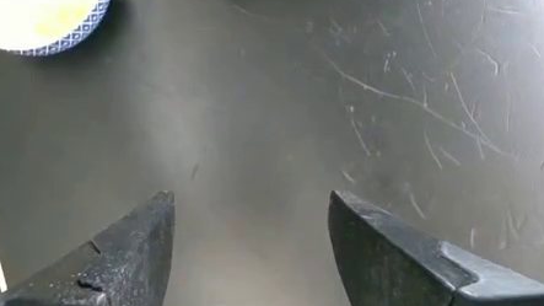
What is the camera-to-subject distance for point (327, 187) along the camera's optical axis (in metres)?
0.34

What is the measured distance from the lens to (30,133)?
31.5 centimetres

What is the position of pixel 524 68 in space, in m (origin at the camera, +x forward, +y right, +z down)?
(0.361, 0.211, -0.071)

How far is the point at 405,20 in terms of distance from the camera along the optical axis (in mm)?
353

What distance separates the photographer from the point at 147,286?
76 millimetres

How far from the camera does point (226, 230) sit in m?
0.33

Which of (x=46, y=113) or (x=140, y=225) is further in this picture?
(x=46, y=113)

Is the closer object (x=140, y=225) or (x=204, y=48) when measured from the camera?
(x=140, y=225)

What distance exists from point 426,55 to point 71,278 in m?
0.35

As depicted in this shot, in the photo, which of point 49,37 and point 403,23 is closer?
point 49,37

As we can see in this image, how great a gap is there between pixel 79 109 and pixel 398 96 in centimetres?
26.9

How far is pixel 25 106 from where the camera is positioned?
31.5 cm

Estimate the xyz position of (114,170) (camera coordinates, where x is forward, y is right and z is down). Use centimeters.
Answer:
(32.1, -13.1, 1.4)

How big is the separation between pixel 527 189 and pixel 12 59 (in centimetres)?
44.6

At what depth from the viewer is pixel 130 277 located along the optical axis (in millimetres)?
65

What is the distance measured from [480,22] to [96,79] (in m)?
0.33

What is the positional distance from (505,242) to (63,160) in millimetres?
372

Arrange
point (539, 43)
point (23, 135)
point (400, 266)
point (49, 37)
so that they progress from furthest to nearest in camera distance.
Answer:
1. point (539, 43)
2. point (23, 135)
3. point (49, 37)
4. point (400, 266)

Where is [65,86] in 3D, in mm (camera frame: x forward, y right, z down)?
(320, -175, -56)

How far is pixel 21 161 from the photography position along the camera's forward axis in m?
0.31

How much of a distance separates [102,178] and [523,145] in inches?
13.84

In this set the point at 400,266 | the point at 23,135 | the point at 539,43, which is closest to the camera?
the point at 400,266

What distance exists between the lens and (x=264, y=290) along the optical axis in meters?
0.33
